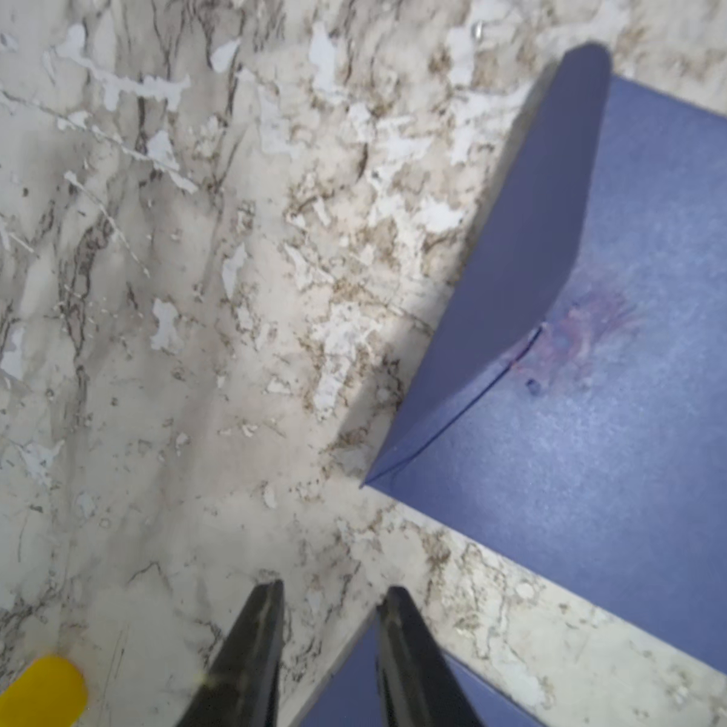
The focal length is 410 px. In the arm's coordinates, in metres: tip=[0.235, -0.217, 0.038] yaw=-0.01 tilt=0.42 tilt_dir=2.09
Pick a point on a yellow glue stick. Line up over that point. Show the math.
Yellow glue stick: pixel (42, 700)
Spot straight below the gripper: (345, 539)
Error right in the image ≈ -0.106 m
Error up in the image ≈ -0.063 m
Image right, in the arm's axes = (cos(yaw), sin(yaw)) = (cos(-0.01), sin(-0.01)) = (1.000, -0.010)
Image up, in the arm's axes = (-sin(yaw), cos(yaw)) = (0.010, 1.000)
Move = error right × image right + error up × image up = -0.106 × (1.000, -0.010) + (-0.063) × (0.010, 1.000) = (-0.107, -0.062) m
Goal = tip + move = (0.235, -0.217) + (-0.107, -0.062) = (0.128, -0.279) m
Length of the move = √((-0.107)² + (-0.062)²) = 0.124 m
Lined up before moving (within 0.02 m)? 0.124 ≥ 0.02, so no
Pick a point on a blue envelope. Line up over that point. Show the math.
Blue envelope: pixel (648, 422)
Spot straight below the gripper: (345, 539)
Error right in the image ≈ 0.075 m
Error up in the image ≈ 0.038 m
Image right, in the arm's axes = (cos(yaw), sin(yaw)) = (cos(-0.01), sin(-0.01)) = (1.000, -0.010)
Image up, in the arm's axes = (-sin(yaw), cos(yaw)) = (0.010, 1.000)
Move = error right × image right + error up × image up = 0.075 × (1.000, -0.010) + 0.038 × (0.010, 1.000) = (0.075, 0.037) m
Goal = tip + move = (0.235, -0.217) + (0.075, 0.037) = (0.310, -0.180) m
Length of the move = √(0.075² + 0.037²) = 0.084 m
Lined up before moving (within 0.02 m)? 0.084 ≥ 0.02, so no
